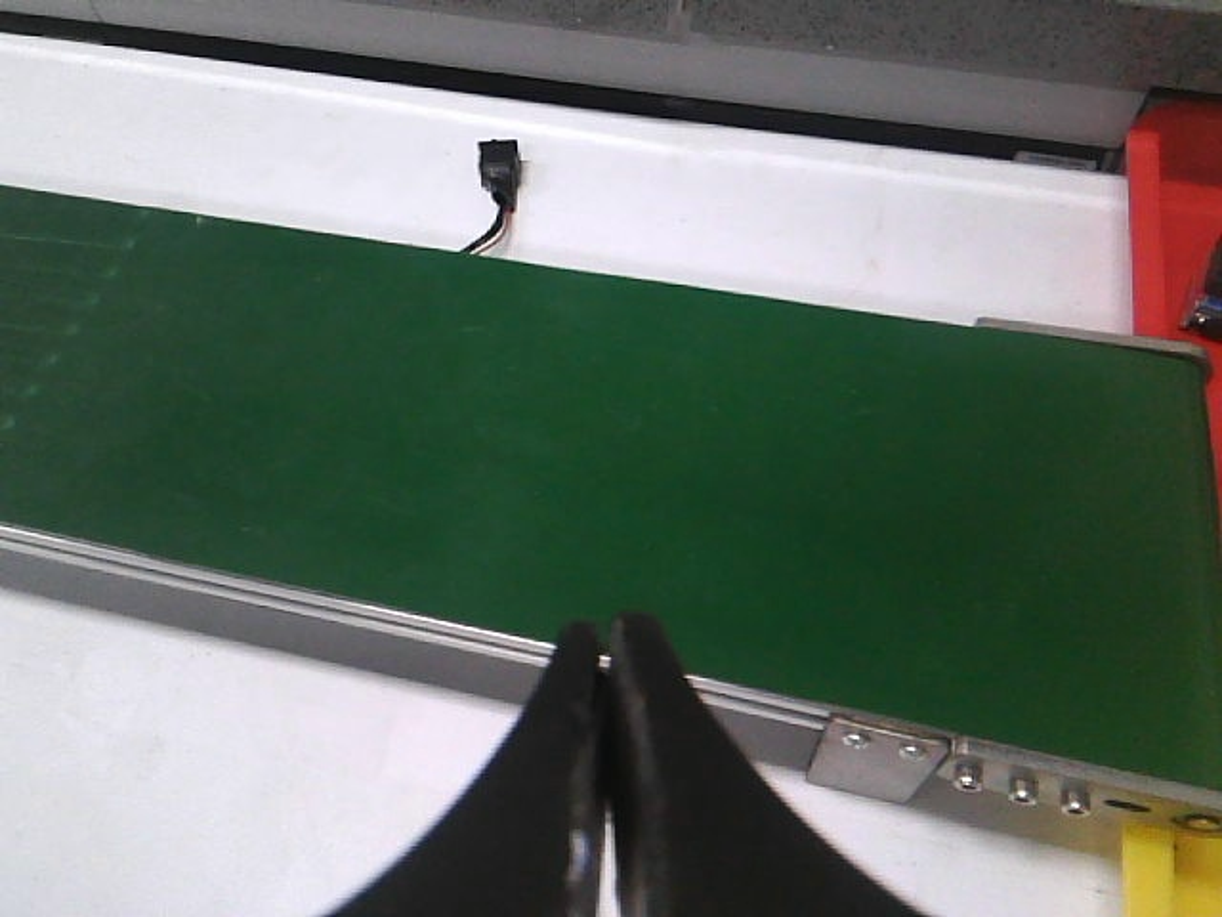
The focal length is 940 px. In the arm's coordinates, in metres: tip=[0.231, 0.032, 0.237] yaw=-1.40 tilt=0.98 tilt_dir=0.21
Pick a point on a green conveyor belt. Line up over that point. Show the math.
Green conveyor belt: at (944, 526)
Going straight down, the gripper lands at: (669, 914)
Offset right in the image ≈ 0.090 m
Offset up in the image ≈ 0.106 m
Image right, in the arm's axes = (cos(yaw), sin(yaw)) = (cos(-1.40), sin(-1.40)) = (0.170, -0.985)
Image up, in the arm's axes = (-sin(yaw), cos(yaw)) = (0.985, 0.170)
Move = offset right × image right + offset up × image up = 0.090 × (0.170, -0.985) + 0.106 × (0.985, 0.170) = (0.120, -0.071) m
Goal = tip + move = (0.231, 0.032) + (0.120, -0.071) = (0.351, -0.039) m
Length of the move = √(0.120² + (-0.071)²) = 0.139 m
Already lined up (within 0.02 m)? 0.139 ≥ 0.02, so no
